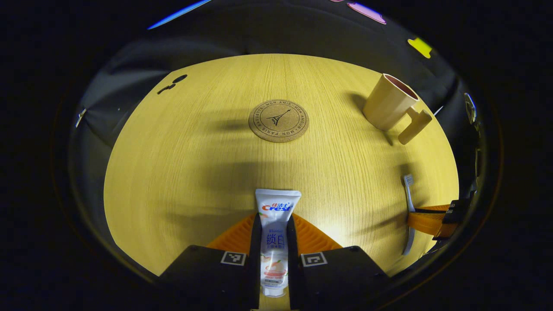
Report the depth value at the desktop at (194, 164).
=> approximately 0.165 metres
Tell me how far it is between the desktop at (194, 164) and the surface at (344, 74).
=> approximately 0.427 metres
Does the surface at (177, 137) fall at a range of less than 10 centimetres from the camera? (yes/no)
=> no
